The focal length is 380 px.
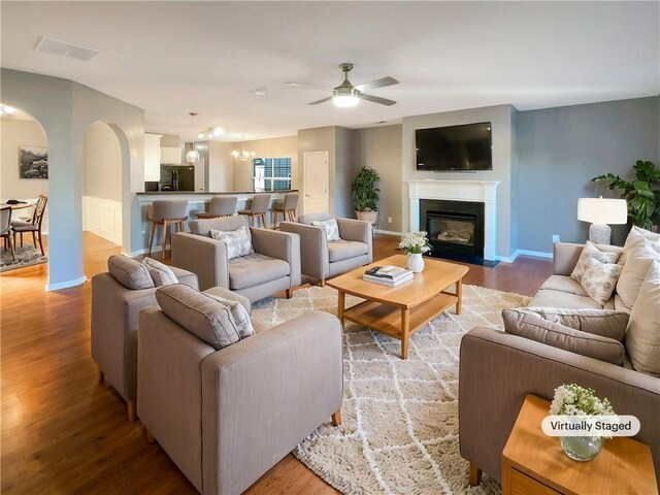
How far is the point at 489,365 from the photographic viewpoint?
1.49 meters

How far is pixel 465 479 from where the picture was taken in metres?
1.68

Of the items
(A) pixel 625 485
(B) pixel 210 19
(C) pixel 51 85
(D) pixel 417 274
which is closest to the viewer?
(A) pixel 625 485

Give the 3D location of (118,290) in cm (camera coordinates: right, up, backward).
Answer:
(-121, -24, -214)

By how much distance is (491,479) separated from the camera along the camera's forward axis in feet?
5.53

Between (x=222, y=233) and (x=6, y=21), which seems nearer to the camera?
(x=6, y=21)

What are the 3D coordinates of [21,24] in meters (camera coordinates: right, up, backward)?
(-2.34, 1.69, -2.85)

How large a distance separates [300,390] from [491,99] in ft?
17.1

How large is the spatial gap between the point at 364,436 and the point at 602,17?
3259 mm

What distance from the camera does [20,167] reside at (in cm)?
792

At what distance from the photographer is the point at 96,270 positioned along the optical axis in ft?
17.5

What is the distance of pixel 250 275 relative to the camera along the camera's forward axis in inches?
142

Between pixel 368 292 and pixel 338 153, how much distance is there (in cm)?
573

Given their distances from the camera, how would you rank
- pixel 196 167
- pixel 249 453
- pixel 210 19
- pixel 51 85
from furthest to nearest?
pixel 196 167 > pixel 51 85 > pixel 210 19 > pixel 249 453

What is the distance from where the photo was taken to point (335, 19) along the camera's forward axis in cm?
270

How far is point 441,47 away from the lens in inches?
130

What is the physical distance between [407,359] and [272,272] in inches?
65.7

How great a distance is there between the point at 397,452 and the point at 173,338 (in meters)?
1.21

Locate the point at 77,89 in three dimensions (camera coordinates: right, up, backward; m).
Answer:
(-3.00, 1.88, -4.47)

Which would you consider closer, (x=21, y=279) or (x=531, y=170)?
(x=21, y=279)

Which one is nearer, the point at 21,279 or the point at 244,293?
the point at 244,293

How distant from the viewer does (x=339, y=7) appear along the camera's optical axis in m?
2.53

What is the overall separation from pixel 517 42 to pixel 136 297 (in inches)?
138
